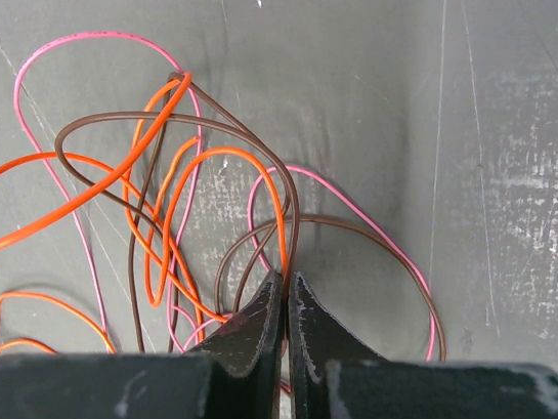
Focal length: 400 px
what is distance of the point at 257,139 to the camera
Use mm. Roughly is fine. Answer: 136 millimeters
i need the depth for the point at 409,300
Use mm. Roughly is fine. Answer: 138 millimeters
What's the range from the camera to the point at 483,180? Use mm. Roughly is fine. Answer: 119 millimeters
Measure the point at 129,105 to the point at 284,59, straight line. Use mm. Roughly is fine. Answer: 64 millimeters
